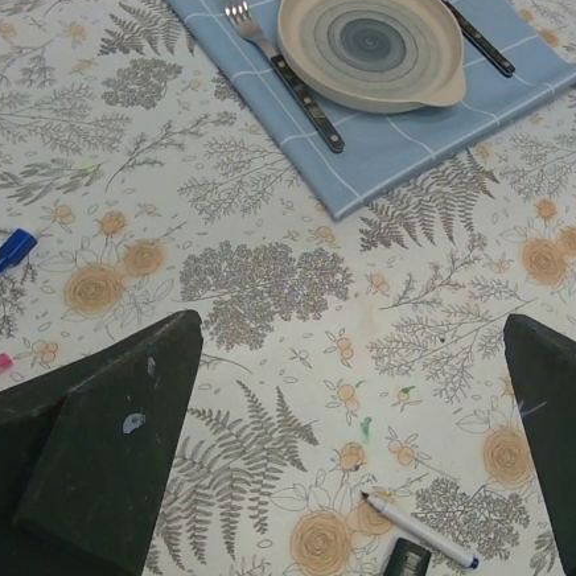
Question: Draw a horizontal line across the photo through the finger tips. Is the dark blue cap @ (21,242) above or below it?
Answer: above

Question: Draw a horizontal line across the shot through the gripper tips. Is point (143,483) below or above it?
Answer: below

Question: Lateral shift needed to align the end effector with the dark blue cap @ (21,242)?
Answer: 24.0 centimeters left

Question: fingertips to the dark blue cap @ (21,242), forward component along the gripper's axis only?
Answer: approximately 16.3 centimeters

